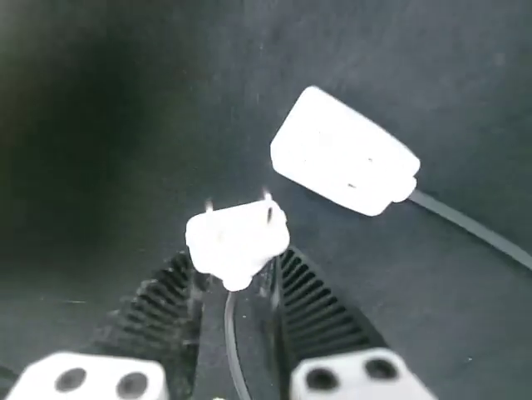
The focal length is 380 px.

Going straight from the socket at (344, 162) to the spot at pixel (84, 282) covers 14 centimeters.
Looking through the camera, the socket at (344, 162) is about 13 centimeters away.
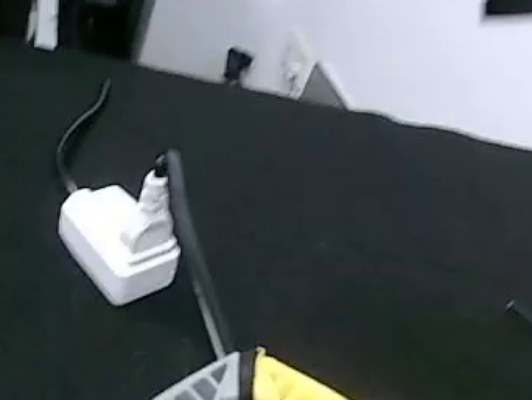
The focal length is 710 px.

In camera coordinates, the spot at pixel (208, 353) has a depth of 27 centimeters.
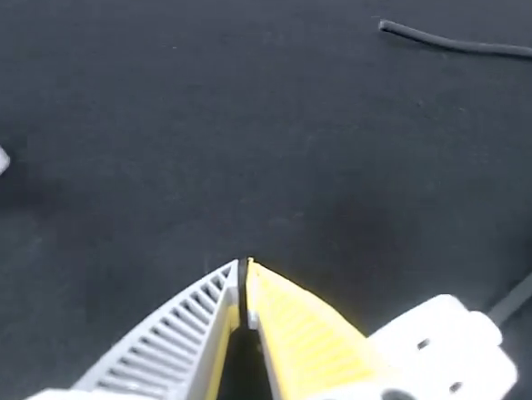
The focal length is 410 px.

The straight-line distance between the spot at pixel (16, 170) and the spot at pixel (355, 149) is 14 centimeters.
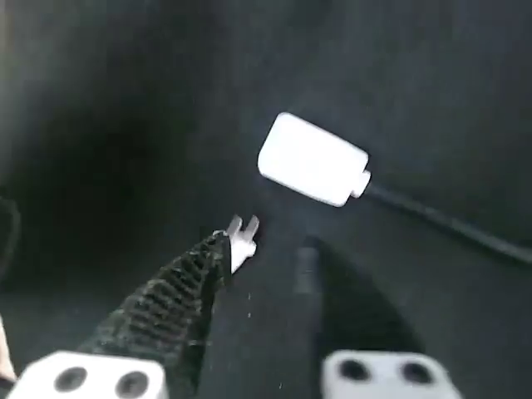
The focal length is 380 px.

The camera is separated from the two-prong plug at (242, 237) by 21 centimeters.
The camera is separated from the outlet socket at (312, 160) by 18 centimeters.
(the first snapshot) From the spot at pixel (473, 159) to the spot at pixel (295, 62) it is 8 centimeters.
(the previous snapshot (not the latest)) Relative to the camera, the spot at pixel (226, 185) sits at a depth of 16 centimeters.
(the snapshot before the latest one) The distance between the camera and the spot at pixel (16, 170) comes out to 16 centimeters.
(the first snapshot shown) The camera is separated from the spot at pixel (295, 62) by 14 centimeters.
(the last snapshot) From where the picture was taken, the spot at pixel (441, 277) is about 21 centimeters away.
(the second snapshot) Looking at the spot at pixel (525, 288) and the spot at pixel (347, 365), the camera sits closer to the spot at pixel (347, 365).
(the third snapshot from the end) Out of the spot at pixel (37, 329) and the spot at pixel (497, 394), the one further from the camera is the spot at pixel (497, 394).
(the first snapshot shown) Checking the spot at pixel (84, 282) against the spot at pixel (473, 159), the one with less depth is the spot at pixel (473, 159).
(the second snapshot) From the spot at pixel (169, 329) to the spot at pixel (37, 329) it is 5 centimeters.
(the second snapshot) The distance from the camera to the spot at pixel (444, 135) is 50 centimeters.
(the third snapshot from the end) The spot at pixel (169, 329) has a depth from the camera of 28 centimeters.
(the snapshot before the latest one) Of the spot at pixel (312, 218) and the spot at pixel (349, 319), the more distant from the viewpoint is the spot at pixel (312, 218).
